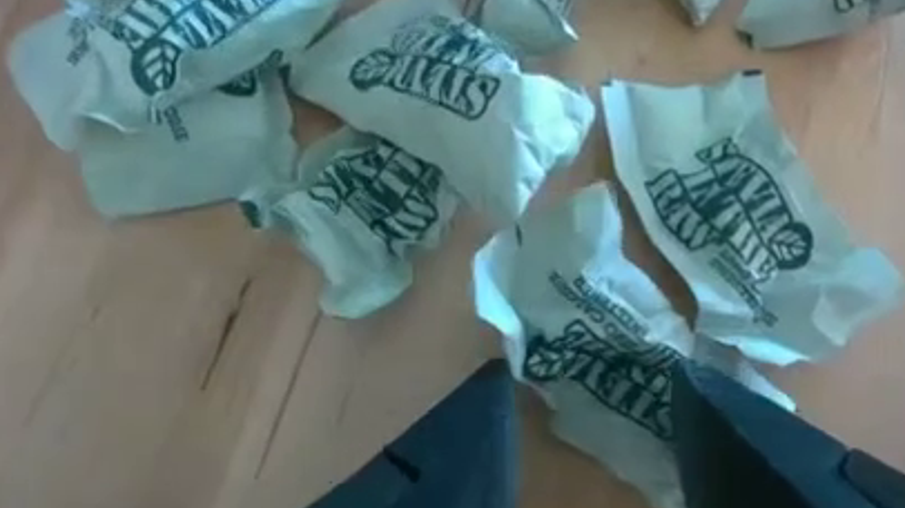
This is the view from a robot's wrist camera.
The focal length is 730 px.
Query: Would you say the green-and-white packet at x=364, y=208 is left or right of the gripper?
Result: Left.
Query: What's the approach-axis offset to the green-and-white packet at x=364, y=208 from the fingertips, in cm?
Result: 0.8 cm.
